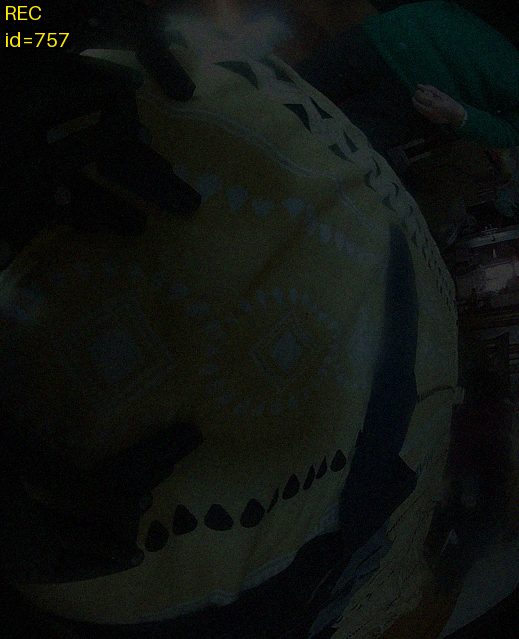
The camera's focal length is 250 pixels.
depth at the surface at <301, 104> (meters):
0.234
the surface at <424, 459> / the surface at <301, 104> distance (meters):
0.737
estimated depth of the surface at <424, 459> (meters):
0.419
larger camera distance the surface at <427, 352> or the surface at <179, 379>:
surface at <427, 352>
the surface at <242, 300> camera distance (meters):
0.118
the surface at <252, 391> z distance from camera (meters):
0.118
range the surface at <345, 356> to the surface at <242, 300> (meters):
0.099
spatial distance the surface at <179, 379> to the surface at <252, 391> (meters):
0.039
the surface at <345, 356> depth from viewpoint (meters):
0.175
